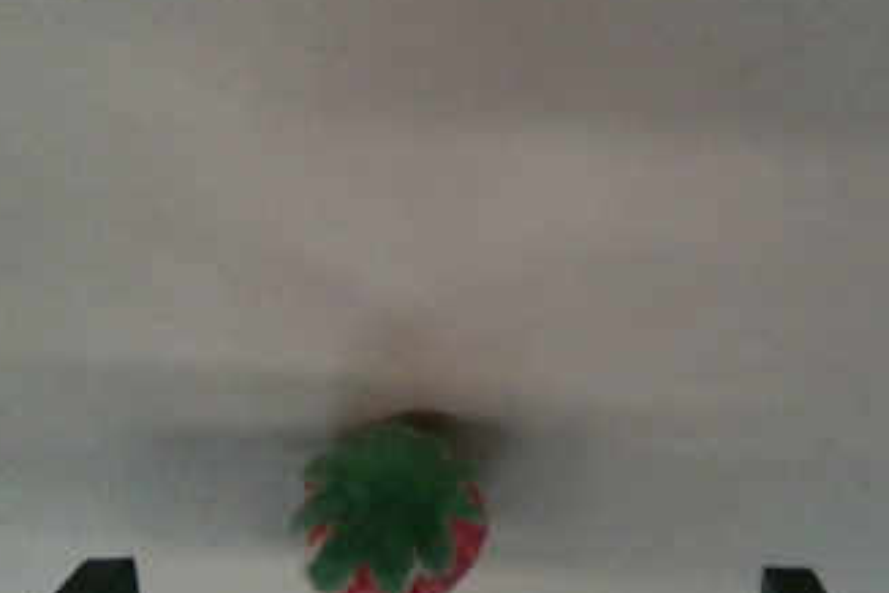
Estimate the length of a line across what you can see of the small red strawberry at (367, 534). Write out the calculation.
Actual size ≈ 3.0 cm
Endpoints: (307, 574), (469, 470)
Apparent size = √((469 - 307)² + (574 - 470)²) = 193 px
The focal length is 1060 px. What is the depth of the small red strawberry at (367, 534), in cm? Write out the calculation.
Distance from the camera = focal length · actual size / apparent size = 1060 · 3.0 / 193 = 16.5 cm
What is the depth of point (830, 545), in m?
0.203
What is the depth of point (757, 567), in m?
0.204
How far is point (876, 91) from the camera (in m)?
0.166
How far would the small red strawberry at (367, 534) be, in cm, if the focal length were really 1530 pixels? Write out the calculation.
Distance from the camera = focal length · actual size / apparent size = 1530 · 3.0 / 193 = 23.8 cm
